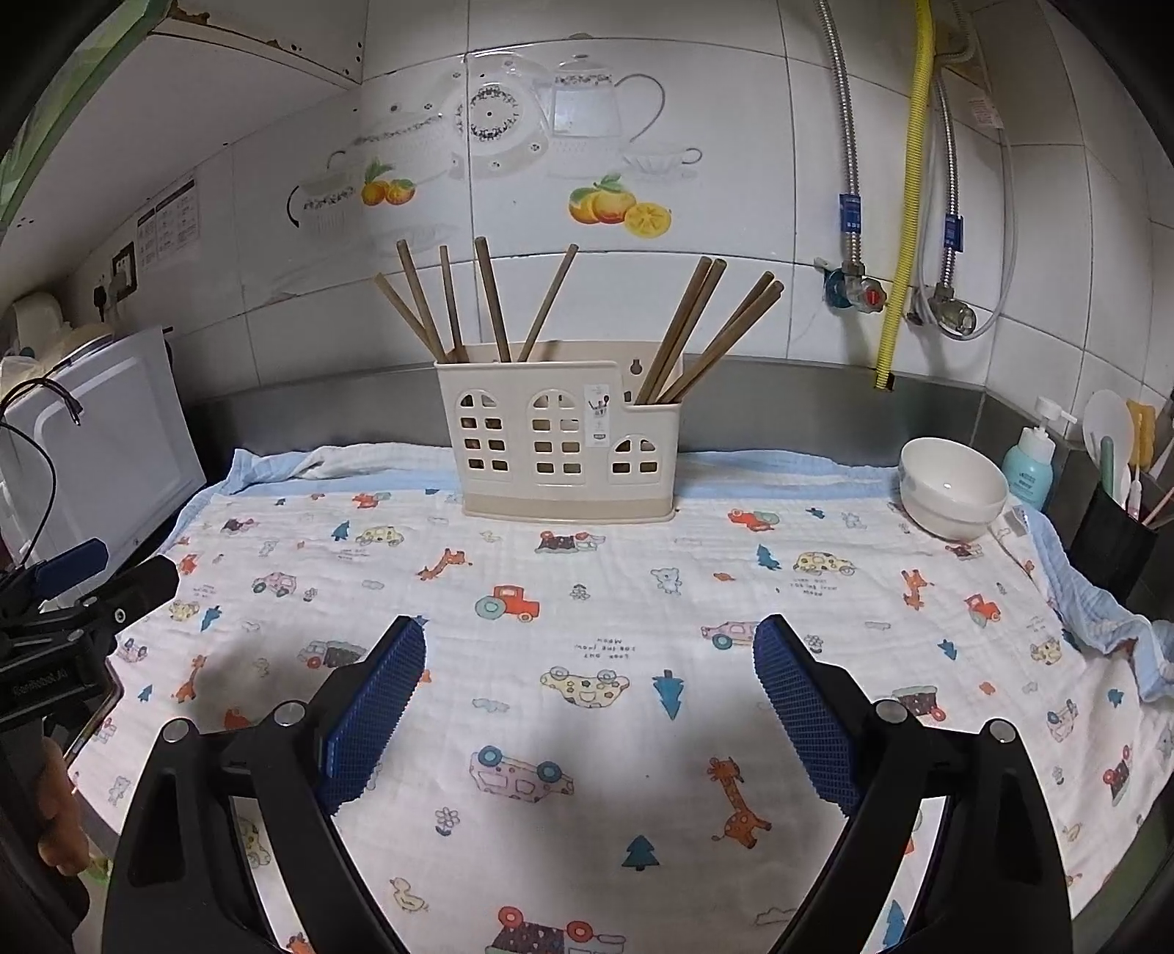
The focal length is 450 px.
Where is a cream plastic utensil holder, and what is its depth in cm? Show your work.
Position in the image: (548, 435)
Opposite edges: (449, 430), (678, 432)
Apparent span = √((678 - 449)² + (432 - 430)²) = 229 px
True span ≈ 18.7 cm
Distance = focal length × true span / apparent span = 450 × 18.7 / 229 = 36.7 cm
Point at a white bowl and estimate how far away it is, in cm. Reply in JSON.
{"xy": [931, 468], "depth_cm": 37.5}
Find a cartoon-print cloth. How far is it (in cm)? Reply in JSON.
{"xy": [588, 770], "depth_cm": 20.0}
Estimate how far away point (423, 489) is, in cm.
44.5
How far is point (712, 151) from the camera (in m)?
0.33
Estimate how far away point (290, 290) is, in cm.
41.4
